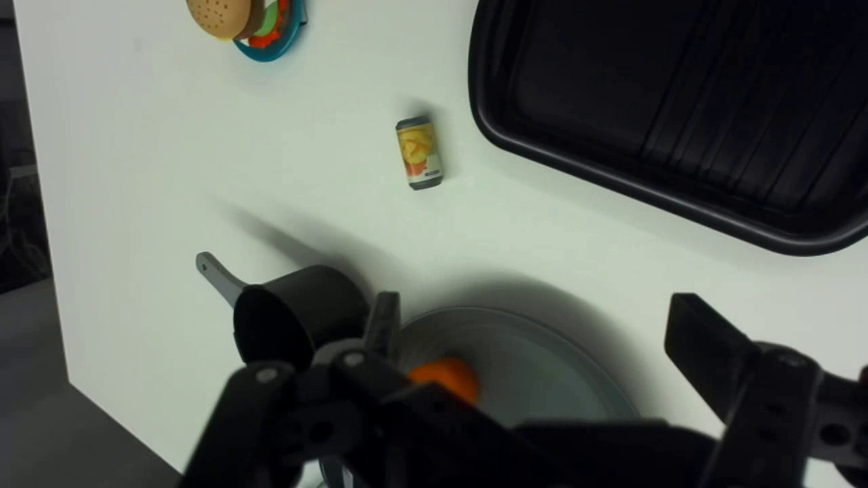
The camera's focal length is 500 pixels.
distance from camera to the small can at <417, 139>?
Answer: 14.6 in.
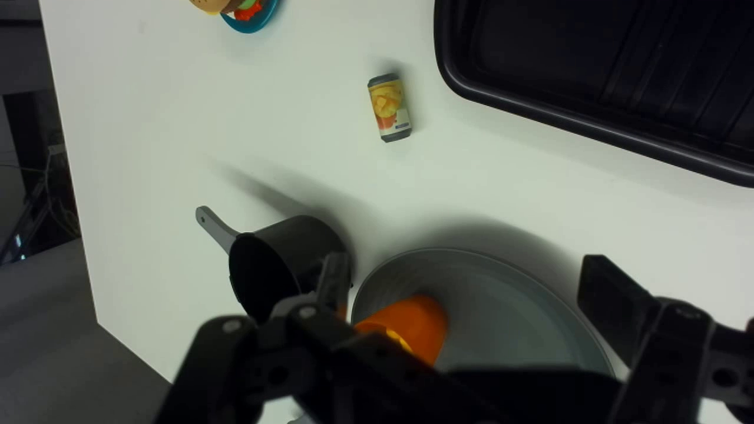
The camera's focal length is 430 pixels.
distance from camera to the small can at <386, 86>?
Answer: 13.8 in.
